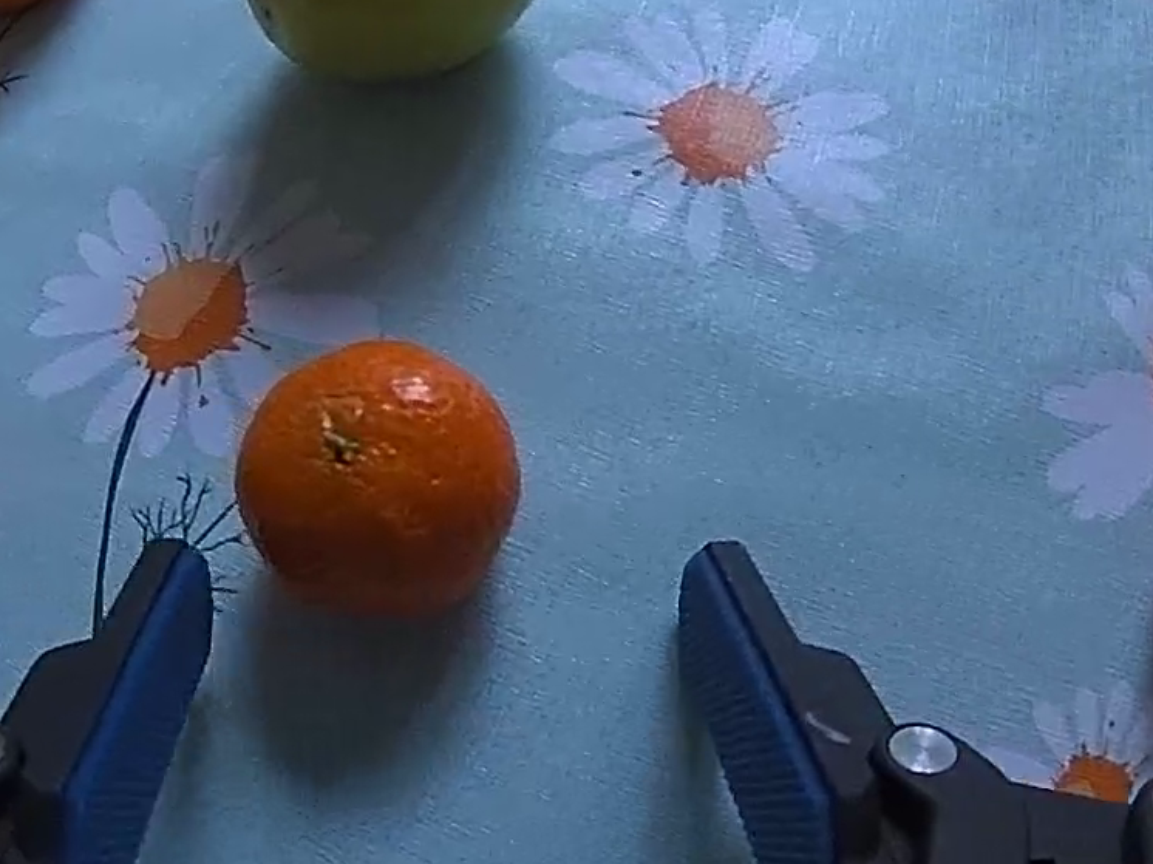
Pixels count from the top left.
> Could you tell me the width of the tangerine at (379, 470), in millimeters? Answer in JSON.
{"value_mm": 35}
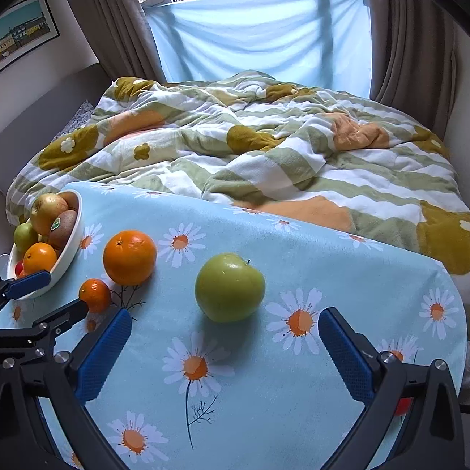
> Could you tell me the width of the green apple at (229, 287), in millimeters? Answer in JSON.
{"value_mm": 51}
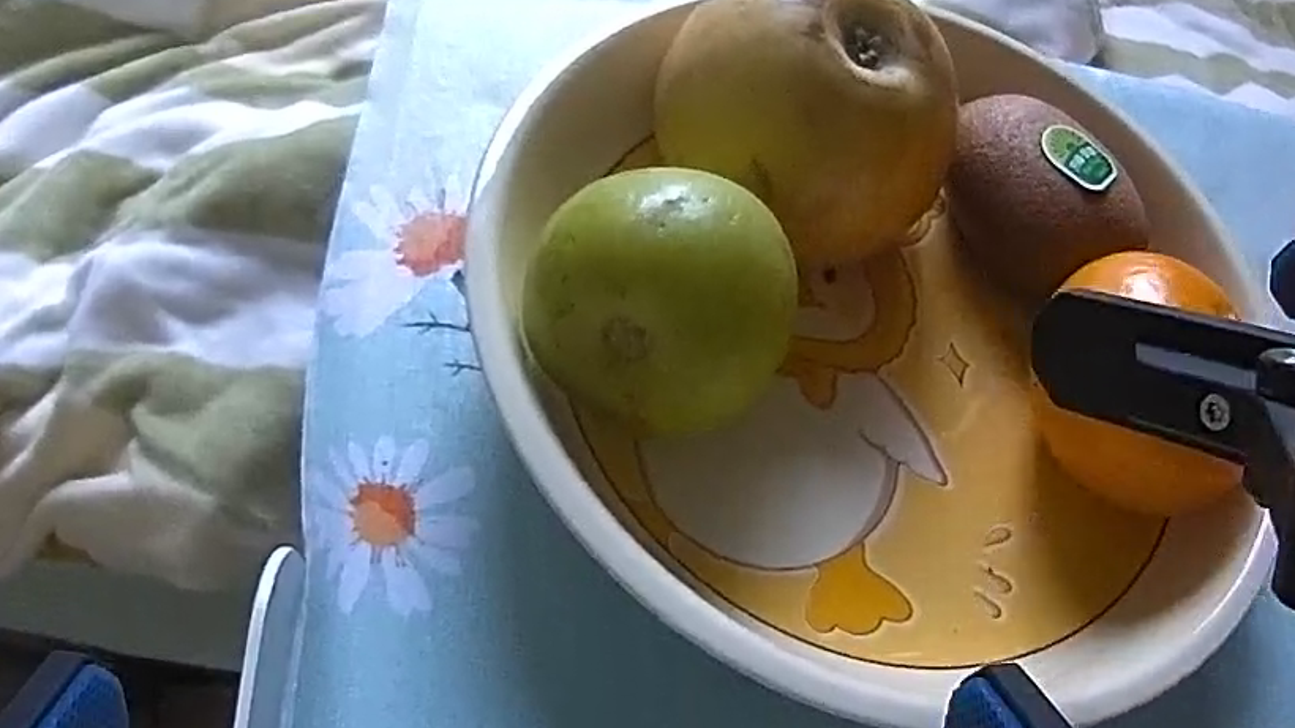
> Could you tell me the width of the small green fruit at (665, 286), in millimeters? Answer in JSON.
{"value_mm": 51}
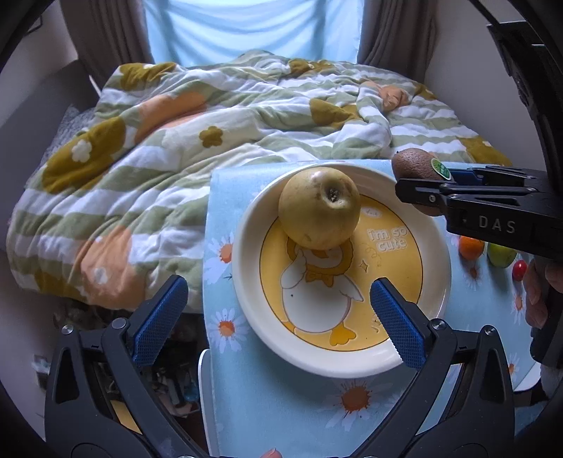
> Could you tell me the width of the yellow apple, in millimeters? Answer in JSON.
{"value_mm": 67}
